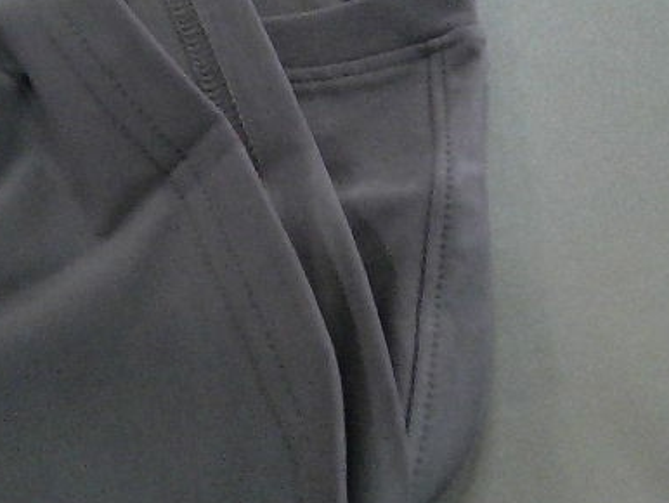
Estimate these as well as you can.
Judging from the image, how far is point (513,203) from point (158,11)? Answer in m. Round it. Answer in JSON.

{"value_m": 0.11}

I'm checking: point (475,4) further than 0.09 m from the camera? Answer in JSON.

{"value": true}

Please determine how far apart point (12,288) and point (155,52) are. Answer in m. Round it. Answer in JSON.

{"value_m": 0.07}

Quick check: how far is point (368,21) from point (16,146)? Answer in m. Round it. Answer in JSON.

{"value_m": 0.10}

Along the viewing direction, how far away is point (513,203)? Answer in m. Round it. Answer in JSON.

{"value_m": 0.19}

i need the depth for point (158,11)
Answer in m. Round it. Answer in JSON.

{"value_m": 0.21}

